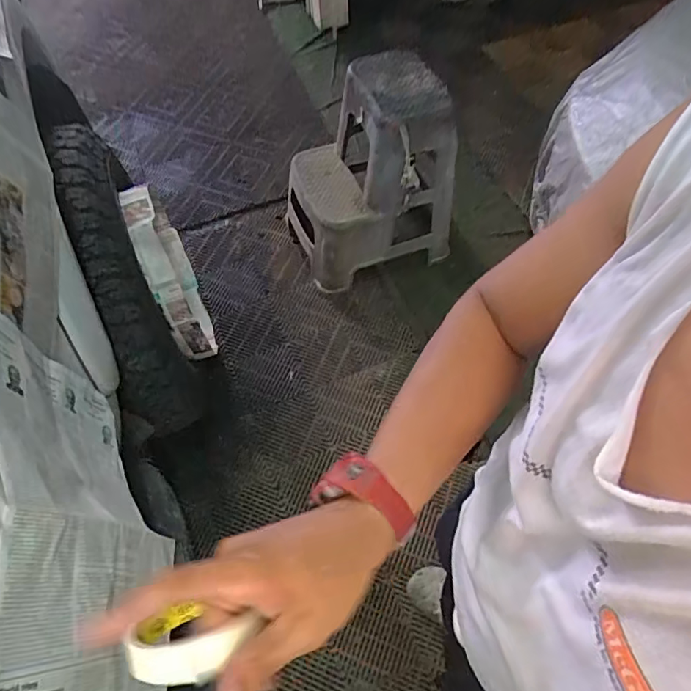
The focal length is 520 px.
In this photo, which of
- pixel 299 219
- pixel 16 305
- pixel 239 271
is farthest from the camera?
pixel 239 271

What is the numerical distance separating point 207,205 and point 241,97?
62.7cm

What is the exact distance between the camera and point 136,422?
3.666 ft

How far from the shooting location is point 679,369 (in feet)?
0.788

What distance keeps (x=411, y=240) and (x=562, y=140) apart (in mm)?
556

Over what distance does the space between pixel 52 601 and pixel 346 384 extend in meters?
1.255

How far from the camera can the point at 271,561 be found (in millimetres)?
309

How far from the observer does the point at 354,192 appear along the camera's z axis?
1.629 m

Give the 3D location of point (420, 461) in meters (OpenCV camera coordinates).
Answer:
(0.060, 0.092, 0.412)

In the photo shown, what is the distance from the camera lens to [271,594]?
0.301 meters

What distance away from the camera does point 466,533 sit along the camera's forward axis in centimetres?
46.1

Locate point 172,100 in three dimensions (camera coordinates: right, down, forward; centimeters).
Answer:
(-79.4, -112.0, 238.5)

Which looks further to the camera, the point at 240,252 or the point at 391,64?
the point at 240,252

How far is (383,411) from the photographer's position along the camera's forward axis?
1.652m

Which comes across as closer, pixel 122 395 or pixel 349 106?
pixel 122 395

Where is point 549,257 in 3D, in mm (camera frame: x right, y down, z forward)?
(161, -70, 412)

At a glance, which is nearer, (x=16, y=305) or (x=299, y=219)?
(x=16, y=305)

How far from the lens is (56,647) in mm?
447

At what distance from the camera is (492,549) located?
419 millimetres

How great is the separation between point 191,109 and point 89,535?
2281mm

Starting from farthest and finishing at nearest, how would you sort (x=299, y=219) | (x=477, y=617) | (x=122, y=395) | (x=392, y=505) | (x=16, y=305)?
1. (x=299, y=219)
2. (x=122, y=395)
3. (x=16, y=305)
4. (x=477, y=617)
5. (x=392, y=505)

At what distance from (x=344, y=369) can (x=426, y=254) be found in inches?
20.72

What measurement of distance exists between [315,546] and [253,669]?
7.4 centimetres
